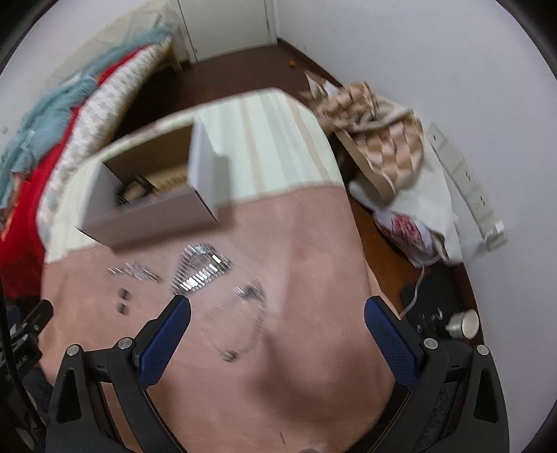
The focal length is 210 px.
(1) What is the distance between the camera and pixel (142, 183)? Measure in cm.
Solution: Approximately 24.5 centimeters.
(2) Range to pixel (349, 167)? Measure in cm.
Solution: Looks like 67.6 centimeters.
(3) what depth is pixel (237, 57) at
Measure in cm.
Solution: Its depth is about 143.4 centimeters.
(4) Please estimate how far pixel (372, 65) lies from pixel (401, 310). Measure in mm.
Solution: ~974 millimeters
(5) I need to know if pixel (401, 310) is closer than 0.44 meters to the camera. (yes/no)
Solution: no
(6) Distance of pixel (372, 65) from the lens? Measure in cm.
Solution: Somewhere near 63.5 centimeters.
